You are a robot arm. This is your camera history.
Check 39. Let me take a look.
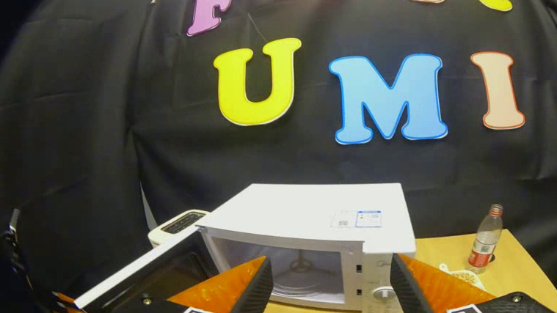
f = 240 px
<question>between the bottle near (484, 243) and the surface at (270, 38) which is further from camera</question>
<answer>the surface at (270, 38)</answer>
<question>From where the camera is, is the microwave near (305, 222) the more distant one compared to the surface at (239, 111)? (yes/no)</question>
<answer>no</answer>
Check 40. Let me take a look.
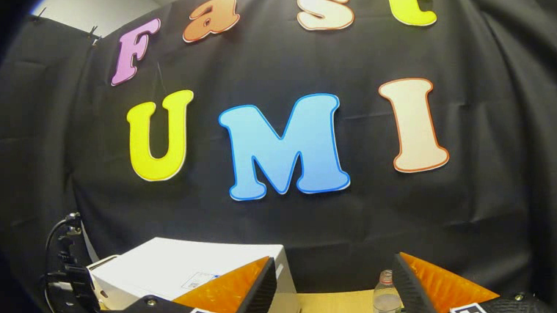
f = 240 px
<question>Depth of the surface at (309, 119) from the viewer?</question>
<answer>615 millimeters</answer>
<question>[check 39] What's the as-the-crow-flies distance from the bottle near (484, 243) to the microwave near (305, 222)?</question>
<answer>423 millimeters</answer>
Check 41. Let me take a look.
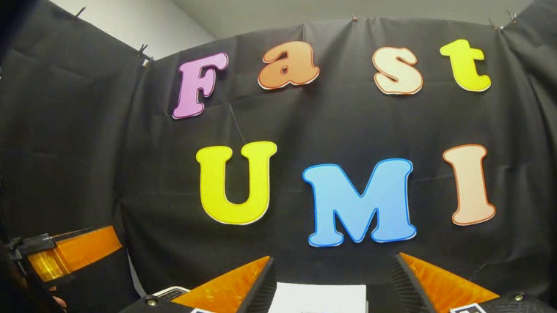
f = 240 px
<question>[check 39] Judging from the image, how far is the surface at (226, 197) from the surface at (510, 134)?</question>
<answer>981 millimeters</answer>
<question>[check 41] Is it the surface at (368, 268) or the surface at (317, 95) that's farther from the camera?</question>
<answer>the surface at (317, 95)</answer>
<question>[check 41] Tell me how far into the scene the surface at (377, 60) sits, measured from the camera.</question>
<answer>704 millimeters</answer>
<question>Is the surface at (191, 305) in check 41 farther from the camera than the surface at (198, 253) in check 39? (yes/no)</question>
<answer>no</answer>
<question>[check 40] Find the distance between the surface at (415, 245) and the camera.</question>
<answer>523 millimeters</answer>
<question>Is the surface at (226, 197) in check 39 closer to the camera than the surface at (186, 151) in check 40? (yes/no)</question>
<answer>no</answer>
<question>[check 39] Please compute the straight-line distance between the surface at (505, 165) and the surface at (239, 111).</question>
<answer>882 millimeters</answer>
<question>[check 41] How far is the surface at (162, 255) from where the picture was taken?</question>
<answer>778 millimeters</answer>
